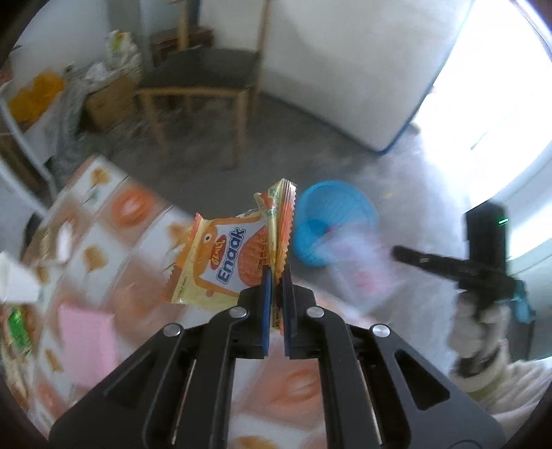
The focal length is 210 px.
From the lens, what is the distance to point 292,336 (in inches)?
2.78

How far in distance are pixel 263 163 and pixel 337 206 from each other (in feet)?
1.292

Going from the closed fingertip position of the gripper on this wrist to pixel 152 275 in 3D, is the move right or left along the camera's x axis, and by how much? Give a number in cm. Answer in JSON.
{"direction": "left", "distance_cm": 14.7}

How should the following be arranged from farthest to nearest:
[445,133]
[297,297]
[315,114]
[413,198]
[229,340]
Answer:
1. [445,133]
2. [315,114]
3. [413,198]
4. [297,297]
5. [229,340]

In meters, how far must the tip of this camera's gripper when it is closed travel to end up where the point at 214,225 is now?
0.069

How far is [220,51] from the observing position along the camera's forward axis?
62.5 centimetres

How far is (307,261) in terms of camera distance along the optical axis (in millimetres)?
733

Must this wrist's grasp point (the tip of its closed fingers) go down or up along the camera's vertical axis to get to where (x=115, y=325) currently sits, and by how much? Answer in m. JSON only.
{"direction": "down", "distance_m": 0.092}

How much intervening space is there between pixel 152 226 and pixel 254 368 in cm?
21.1

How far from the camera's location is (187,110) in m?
0.971

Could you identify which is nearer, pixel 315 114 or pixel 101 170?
pixel 101 170

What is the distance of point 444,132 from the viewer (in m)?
1.525

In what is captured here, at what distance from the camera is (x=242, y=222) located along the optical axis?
163mm

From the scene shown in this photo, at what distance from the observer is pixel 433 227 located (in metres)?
0.933

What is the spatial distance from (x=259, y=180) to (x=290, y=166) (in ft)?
0.528

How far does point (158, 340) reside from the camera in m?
0.060

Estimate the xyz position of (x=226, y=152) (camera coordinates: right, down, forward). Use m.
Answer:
(-0.235, -0.309, 0.919)

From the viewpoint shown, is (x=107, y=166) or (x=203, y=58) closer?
(x=107, y=166)

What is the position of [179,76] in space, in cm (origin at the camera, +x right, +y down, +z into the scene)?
(-31.9, -46.7, 52.1)

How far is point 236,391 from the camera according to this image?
0.169 meters

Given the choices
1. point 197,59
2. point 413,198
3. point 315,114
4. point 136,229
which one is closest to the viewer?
point 136,229

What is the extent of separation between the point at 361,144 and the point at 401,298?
0.847 m

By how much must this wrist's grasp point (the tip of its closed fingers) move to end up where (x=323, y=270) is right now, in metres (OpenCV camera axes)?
(0.167, 0.149, 0.617)

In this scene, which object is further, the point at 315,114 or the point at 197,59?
the point at 315,114

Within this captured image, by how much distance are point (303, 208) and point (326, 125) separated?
750mm

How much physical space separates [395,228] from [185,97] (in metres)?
1.223

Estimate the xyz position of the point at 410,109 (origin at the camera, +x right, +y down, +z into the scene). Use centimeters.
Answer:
(65.5, -54.6, 79.6)
